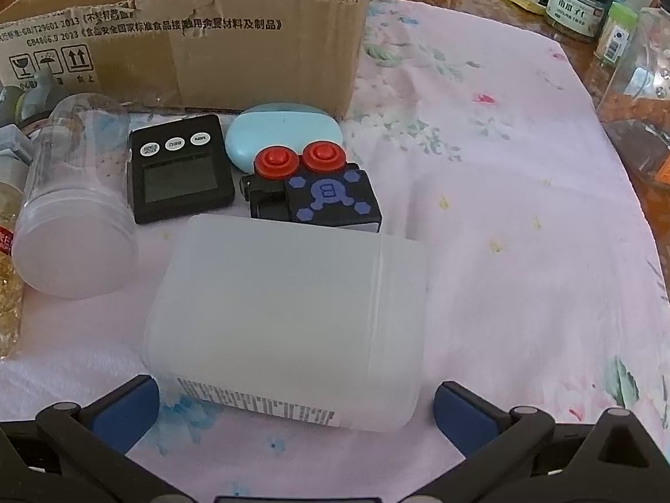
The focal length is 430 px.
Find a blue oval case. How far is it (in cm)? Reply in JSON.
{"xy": [291, 125], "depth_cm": 20.0}
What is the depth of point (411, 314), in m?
0.126
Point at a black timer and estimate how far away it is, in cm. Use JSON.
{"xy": [180, 171], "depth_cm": 20.1}
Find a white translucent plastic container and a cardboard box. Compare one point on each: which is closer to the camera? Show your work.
White translucent plastic container: pixel (278, 319), depth: about 12.6 cm
Cardboard box: pixel (240, 19), depth: about 17.9 cm
Depths: 12.6 < 17.9
Closer to the camera: white translucent plastic container
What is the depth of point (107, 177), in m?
0.154
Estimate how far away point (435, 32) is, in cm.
31.6
